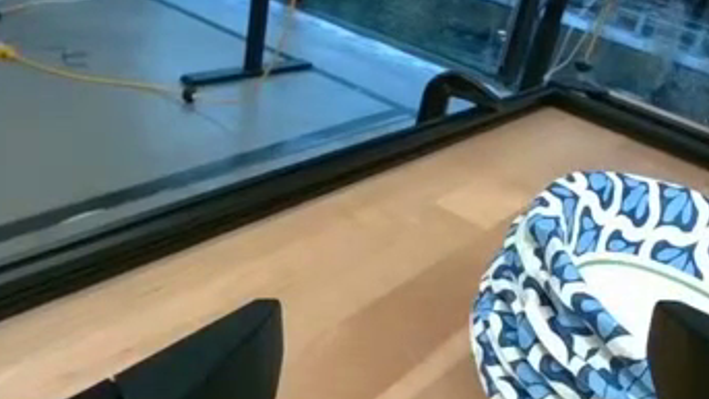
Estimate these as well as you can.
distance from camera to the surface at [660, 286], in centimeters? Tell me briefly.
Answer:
34.8 centimeters.
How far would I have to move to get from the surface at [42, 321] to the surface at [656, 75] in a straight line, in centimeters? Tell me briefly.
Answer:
About 319.5 centimeters, straight-line.
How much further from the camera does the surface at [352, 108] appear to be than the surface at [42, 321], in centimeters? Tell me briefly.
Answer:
Looks like 316.5 centimeters.
